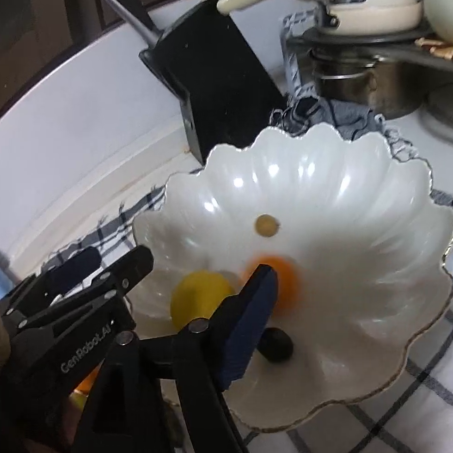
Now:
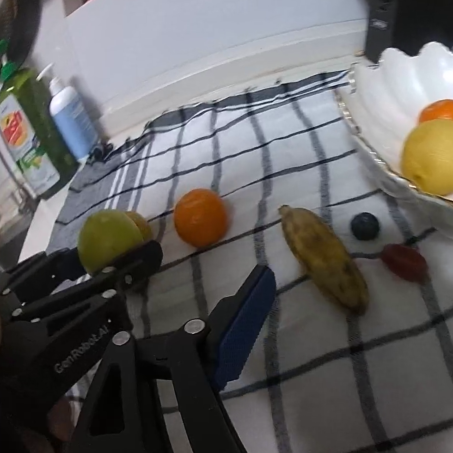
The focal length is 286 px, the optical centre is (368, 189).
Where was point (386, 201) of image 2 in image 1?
hidden
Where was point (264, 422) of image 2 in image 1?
out of view
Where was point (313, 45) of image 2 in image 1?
[145, 155]
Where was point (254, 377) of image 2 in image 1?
out of view
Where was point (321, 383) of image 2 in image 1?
out of view
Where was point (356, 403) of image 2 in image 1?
out of view
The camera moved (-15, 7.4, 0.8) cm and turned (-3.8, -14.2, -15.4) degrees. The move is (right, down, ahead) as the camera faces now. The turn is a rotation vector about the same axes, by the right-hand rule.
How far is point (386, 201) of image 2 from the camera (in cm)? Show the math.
Same point in image 1: hidden, so can't triangulate
Estimated depth ~ 22.5 cm
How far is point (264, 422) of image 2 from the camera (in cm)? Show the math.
Same point in image 1: out of view, so can't triangulate
Estimated depth ~ 11.1 cm
